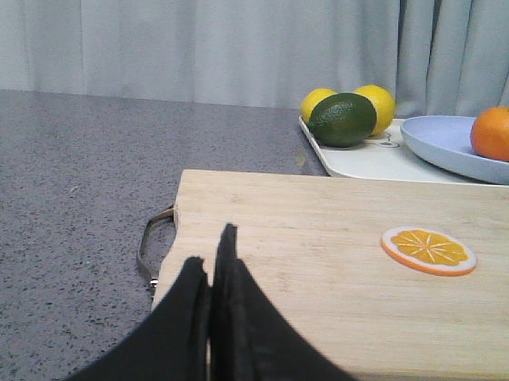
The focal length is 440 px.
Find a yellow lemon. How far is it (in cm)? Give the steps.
Pixel: (380, 97)
Opposite edges: (369, 84), (387, 126)
Span in the image = √((387 − 369)² + (126 − 84)²) = 46 px
True span ≈ 6.3 cm
Distance from the camera = focal length × true span ÷ span in the image = 440 × 6.3 ÷ 46 = 60.3 cm
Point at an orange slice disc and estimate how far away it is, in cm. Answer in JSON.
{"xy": [431, 251], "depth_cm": 29.0}
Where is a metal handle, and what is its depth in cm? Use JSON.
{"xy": [150, 276], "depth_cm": 27.1}
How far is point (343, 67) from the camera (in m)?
0.74
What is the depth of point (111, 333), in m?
0.23
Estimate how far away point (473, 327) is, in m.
0.23
